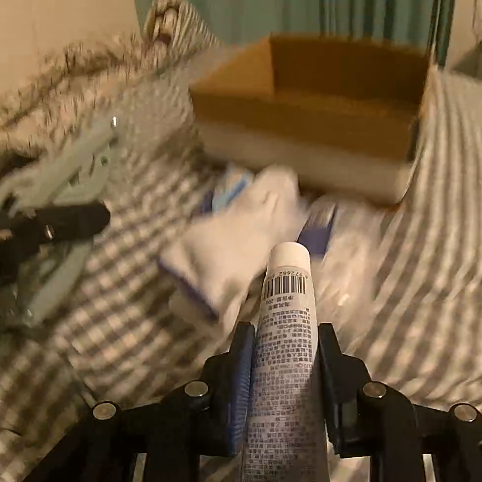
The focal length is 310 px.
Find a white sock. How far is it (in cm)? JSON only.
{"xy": [214, 263], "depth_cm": 17.6}
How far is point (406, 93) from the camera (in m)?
0.334
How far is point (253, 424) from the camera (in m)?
0.078
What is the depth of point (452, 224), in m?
0.249
